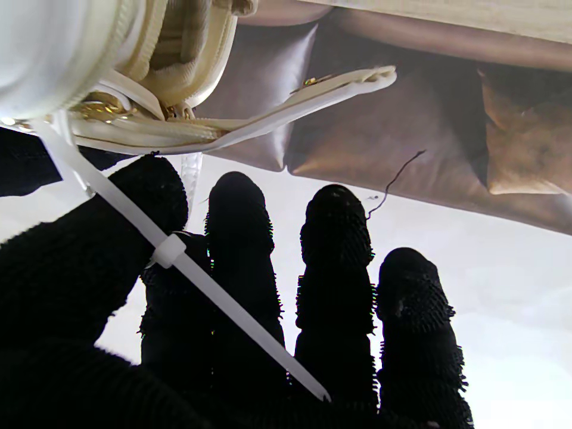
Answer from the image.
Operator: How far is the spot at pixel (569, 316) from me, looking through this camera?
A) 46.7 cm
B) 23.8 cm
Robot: A) 46.7 cm
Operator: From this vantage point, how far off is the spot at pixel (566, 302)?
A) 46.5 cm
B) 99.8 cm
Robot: A) 46.5 cm
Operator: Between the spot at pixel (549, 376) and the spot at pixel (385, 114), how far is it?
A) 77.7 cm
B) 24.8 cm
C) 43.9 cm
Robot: C) 43.9 cm
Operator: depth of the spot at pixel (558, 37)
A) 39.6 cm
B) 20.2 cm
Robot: A) 39.6 cm
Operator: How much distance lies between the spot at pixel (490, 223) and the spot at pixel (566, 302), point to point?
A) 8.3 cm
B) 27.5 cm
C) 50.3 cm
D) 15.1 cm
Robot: D) 15.1 cm
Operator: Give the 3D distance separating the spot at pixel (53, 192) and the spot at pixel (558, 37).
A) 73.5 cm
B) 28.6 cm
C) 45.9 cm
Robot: A) 73.5 cm
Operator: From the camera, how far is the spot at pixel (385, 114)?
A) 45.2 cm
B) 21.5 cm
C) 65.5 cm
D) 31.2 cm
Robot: A) 45.2 cm
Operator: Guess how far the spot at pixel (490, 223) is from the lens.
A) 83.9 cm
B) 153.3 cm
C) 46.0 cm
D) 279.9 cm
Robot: C) 46.0 cm
